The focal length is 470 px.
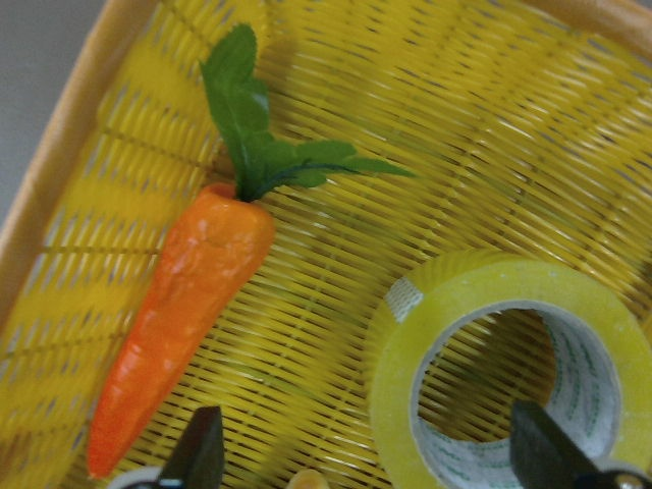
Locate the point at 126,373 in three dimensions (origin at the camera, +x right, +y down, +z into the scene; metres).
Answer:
(-0.088, 0.057, 0.202)

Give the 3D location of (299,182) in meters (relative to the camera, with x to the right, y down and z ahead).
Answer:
(-0.015, -0.026, 0.212)

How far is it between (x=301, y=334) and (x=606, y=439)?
13.5cm

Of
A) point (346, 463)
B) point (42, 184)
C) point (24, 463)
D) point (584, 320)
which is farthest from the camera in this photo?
point (346, 463)

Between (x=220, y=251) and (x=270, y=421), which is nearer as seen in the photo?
(x=220, y=251)

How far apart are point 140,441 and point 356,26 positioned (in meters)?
0.22

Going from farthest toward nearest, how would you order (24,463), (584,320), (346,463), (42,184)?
(346,463)
(24,463)
(584,320)
(42,184)

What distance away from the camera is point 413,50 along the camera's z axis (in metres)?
0.20

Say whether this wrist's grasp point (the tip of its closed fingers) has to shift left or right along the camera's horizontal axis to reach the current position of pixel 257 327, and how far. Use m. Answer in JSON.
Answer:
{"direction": "left", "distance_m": 0.047}

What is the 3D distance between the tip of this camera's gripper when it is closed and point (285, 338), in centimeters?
7.6

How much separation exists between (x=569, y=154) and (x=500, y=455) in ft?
0.47

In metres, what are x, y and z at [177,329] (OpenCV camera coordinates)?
(-0.065, 0.037, 0.199)

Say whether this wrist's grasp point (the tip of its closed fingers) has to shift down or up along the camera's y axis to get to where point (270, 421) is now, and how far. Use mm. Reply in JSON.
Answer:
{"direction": "down", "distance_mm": 28}

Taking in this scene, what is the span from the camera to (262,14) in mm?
197

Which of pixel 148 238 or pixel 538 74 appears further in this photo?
pixel 148 238

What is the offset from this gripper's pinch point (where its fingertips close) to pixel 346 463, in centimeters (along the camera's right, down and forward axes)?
(-0.4, 4.9, 7.2)

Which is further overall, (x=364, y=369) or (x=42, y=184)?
(x=364, y=369)

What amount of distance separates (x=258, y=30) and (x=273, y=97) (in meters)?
0.03

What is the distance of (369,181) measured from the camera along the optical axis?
220mm

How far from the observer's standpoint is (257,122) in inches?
8.22

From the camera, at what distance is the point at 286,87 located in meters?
0.22

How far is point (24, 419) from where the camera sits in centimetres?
18.6

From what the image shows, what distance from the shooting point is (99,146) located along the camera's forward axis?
160 millimetres

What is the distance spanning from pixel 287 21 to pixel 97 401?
0.19m

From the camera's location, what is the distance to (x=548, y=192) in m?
0.22

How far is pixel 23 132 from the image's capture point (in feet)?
0.71

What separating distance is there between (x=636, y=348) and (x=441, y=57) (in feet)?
0.46
